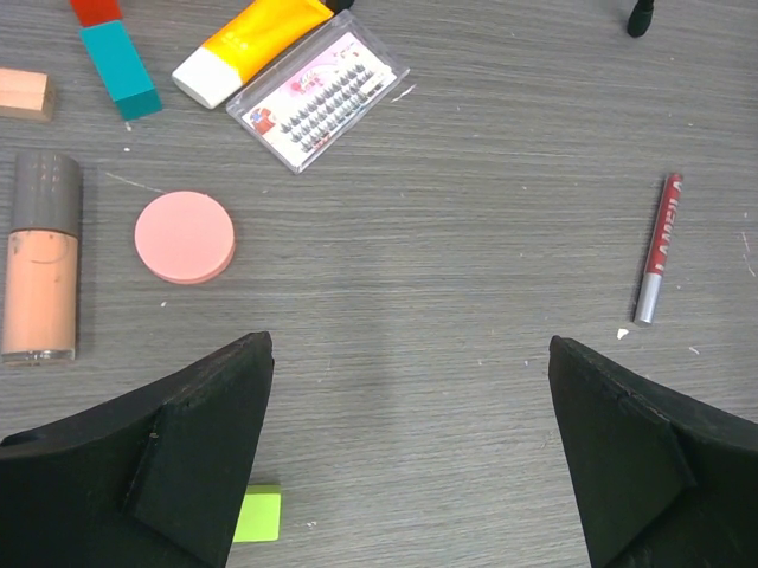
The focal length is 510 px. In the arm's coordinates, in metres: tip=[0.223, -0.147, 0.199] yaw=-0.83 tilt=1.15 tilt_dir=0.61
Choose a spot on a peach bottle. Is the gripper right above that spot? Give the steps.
Peach bottle: pixel (40, 265)
Where the gripper would land: (332, 388)
Gap right in the image ≈ -0.160 m
Gap up in the image ≈ 0.058 m
Image right, in the arm's axes = (cos(yaw), sin(yaw)) = (cos(-0.83), sin(-0.83)) = (0.675, -0.738)
Image up, in the arm's axes = (-sin(yaw), cos(yaw)) = (0.738, 0.675)
Move = gap right × image right + gap up × image up = -0.160 × (0.675, -0.738) + 0.058 × (0.738, 0.675) = (-0.065, 0.157) m
Target = tip + move = (0.223, -0.147) + (-0.065, 0.157) = (0.158, 0.010) m
Distance to move = √((-0.065)² + 0.157²) = 0.170 m
Lined up (within 0.02 m)? 0.170 ≥ 0.02, so no
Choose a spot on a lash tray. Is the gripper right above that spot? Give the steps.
Lash tray: pixel (319, 102)
Where the gripper would land: (332, 388)
Gap right in the image ≈ -0.019 m
Gap up in the image ≈ 0.194 m
Image right, in the arm's axes = (cos(yaw), sin(yaw)) = (cos(-0.83), sin(-0.83)) = (0.675, -0.738)
Image up, in the arm's axes = (-sin(yaw), cos(yaw)) = (0.738, 0.675)
Move = gap right × image right + gap up × image up = -0.019 × (0.675, -0.738) + 0.194 × (0.738, 0.675) = (0.130, 0.145) m
Target = tip + move = (0.223, -0.147) + (0.130, 0.145) = (0.353, -0.002) m
Distance to move = √(0.130² + 0.145²) = 0.195 m
Lined up (within 0.02 m)? 0.195 ≥ 0.02, so no
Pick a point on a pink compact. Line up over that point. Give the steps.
Pink compact: pixel (184, 237)
Where the gripper would land: (332, 388)
Gap right in the image ≈ -0.094 m
Gap up in the image ≈ 0.084 m
Image right, in the arm's axes = (cos(yaw), sin(yaw)) = (cos(-0.83), sin(-0.83)) = (0.675, -0.738)
Image up, in the arm's axes = (-sin(yaw), cos(yaw)) = (0.738, 0.675)
Move = gap right × image right + gap up × image up = -0.094 × (0.675, -0.738) + 0.084 × (0.738, 0.675) = (-0.001, 0.126) m
Target = tip + move = (0.223, -0.147) + (-0.001, 0.126) = (0.222, -0.021) m
Distance to move = √((-0.001)² + 0.126²) = 0.126 m
Already lined up (within 0.02 m)? 0.126 ≥ 0.02, so no
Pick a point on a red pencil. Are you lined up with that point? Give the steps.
Red pencil: pixel (660, 245)
Where the gripper would land: (332, 388)
Gap right in the image ≈ 0.245 m
Gap up in the image ≈ 0.112 m
Image right, in the arm's axes = (cos(yaw), sin(yaw)) = (cos(-0.83), sin(-0.83)) = (0.675, -0.738)
Image up, in the arm's axes = (-sin(yaw), cos(yaw)) = (0.738, 0.675)
Move = gap right × image right + gap up × image up = 0.245 × (0.675, -0.738) + 0.112 × (0.738, 0.675) = (0.248, -0.105) m
Target = tip + move = (0.223, -0.147) + (0.248, -0.105) = (0.471, -0.252) m
Distance to move = √(0.248² + (-0.105)²) = 0.269 m
Lined up (within 0.02 m)? 0.269 ≥ 0.02, so no
